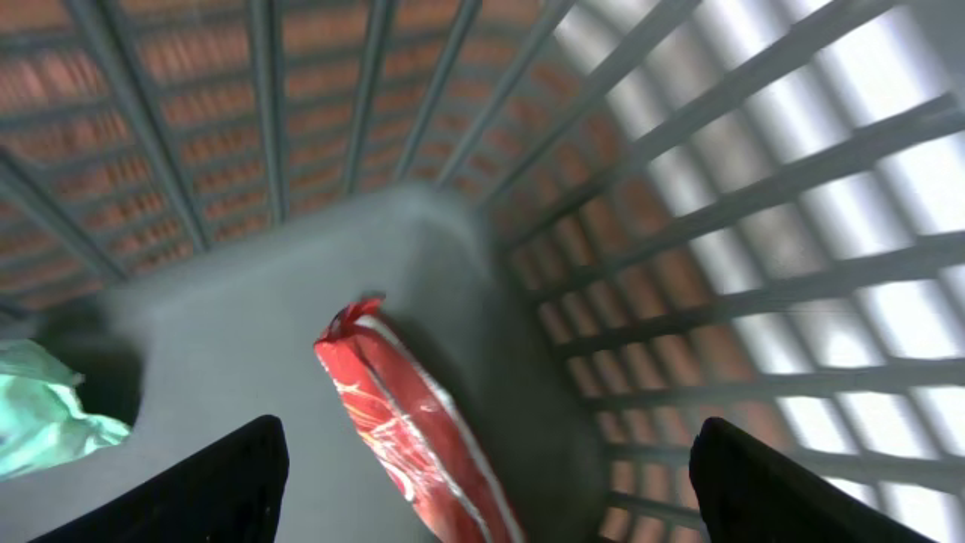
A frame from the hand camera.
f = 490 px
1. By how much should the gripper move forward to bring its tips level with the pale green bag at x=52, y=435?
6.5 centimetres.
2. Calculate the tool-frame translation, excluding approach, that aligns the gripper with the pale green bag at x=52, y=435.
Left: 16.1 centimetres and down: 6.2 centimetres.
